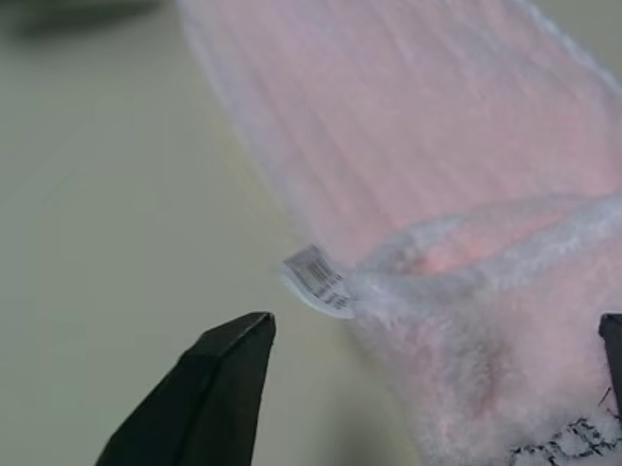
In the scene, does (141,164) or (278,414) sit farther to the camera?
(141,164)

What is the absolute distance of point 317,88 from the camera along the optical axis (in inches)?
8.97

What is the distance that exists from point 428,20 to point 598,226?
112 mm

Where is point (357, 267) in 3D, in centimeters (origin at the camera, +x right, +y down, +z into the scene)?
(1.4, 1.1, 17.8)

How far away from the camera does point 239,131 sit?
22.7 cm

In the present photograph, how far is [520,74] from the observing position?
212 mm

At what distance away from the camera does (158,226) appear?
20.7cm

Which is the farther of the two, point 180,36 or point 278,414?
point 180,36

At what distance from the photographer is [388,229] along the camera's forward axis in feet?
0.612

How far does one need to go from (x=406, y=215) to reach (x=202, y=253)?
6.6 cm

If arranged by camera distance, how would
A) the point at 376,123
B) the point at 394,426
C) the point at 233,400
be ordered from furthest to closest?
the point at 376,123 > the point at 394,426 > the point at 233,400

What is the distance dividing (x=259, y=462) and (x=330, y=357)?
0.112ft

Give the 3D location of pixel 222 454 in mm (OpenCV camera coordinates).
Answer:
(-13, 34, 90)

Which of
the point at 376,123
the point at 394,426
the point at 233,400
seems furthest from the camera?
the point at 376,123

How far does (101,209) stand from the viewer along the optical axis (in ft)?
0.706

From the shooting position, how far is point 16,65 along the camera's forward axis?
268 mm

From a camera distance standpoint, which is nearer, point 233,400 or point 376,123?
point 233,400

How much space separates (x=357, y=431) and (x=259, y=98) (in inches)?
5.15

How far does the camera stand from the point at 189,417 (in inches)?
3.23

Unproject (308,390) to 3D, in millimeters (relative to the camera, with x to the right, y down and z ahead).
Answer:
(0, 44, 166)

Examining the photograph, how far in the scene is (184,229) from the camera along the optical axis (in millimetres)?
205

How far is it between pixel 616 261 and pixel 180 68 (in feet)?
0.597

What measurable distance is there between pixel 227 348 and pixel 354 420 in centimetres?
7.3
